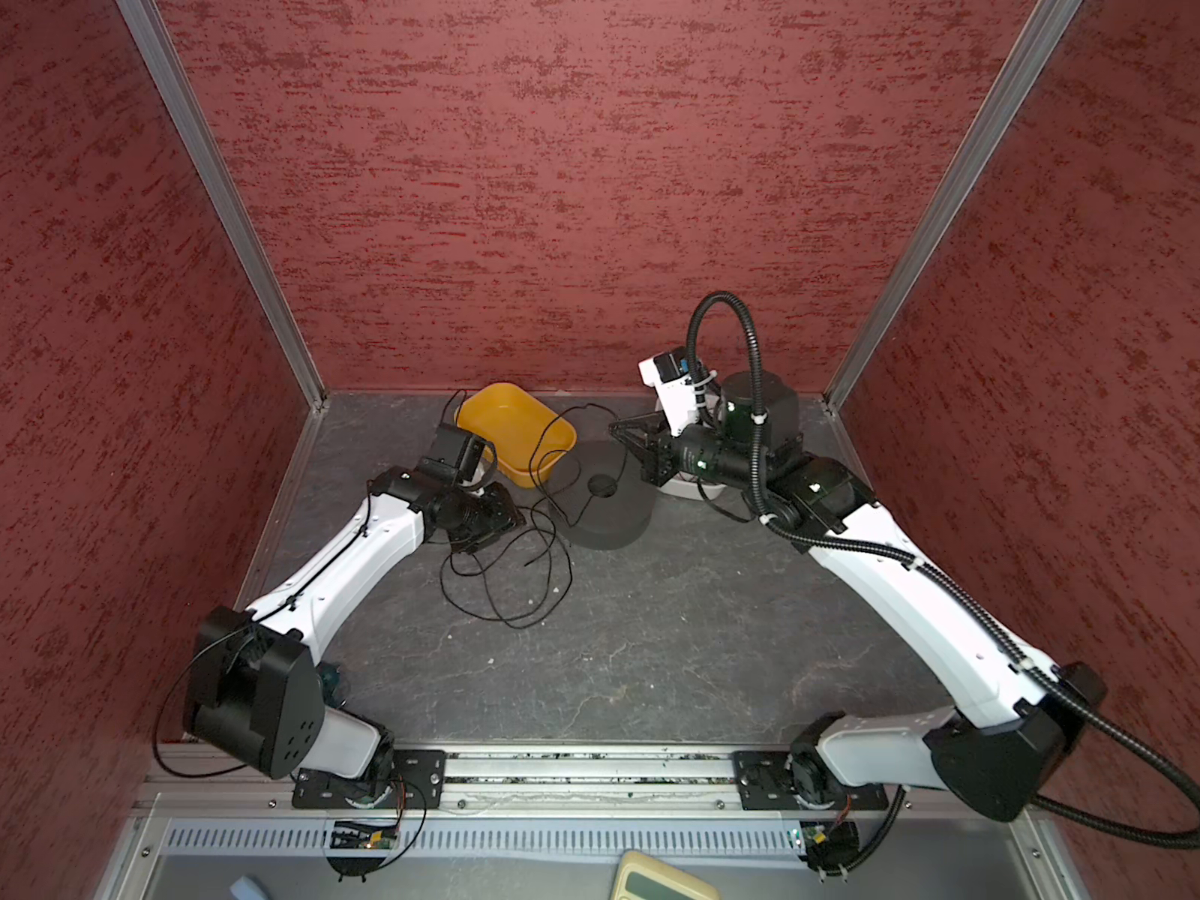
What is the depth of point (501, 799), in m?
0.747
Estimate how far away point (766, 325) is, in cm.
112.1
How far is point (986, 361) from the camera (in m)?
0.843
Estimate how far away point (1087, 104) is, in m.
0.686
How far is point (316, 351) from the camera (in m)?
1.185
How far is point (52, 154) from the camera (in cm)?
61.3
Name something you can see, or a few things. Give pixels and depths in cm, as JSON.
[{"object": "beige device at bottom", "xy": [638, 875], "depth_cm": 67.4}]
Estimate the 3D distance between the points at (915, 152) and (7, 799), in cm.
145.1
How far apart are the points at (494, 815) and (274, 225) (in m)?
1.013
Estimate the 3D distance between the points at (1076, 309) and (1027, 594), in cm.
39.2
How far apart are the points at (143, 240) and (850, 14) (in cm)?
100.2
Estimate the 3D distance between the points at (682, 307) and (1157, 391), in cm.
66.1
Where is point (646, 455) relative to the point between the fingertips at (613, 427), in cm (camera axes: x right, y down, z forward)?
3.4, 3.5, -4.5
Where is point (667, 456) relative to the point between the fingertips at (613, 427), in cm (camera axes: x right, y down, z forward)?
5.1, 3.6, -8.2
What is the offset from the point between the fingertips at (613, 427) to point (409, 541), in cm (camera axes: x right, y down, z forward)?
-22.9, 12.5, -11.9
